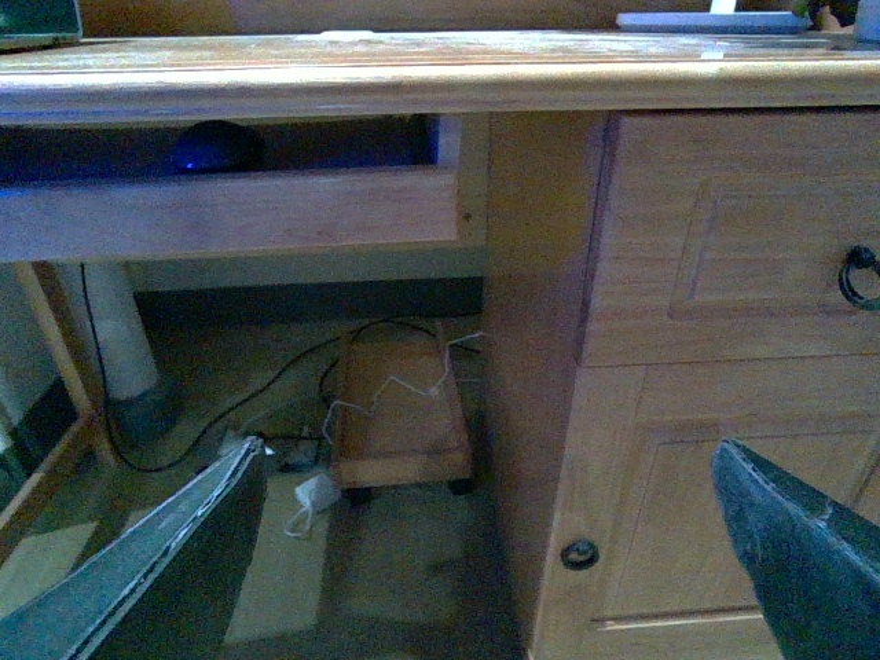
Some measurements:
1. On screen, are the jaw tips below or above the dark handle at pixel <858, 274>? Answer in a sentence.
The jaw tips appear below the dark handle at pixel <858, 274> in the shot.
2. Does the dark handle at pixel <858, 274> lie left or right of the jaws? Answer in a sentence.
I'm going with right.
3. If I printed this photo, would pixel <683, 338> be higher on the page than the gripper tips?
Yes.
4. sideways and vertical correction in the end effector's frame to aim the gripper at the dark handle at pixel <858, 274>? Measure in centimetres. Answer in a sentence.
It's 31.1 centimetres to the right and 9.7 centimetres down in the gripper's frame.
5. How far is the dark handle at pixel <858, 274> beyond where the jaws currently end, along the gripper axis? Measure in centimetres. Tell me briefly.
30.9 centimetres ahead.
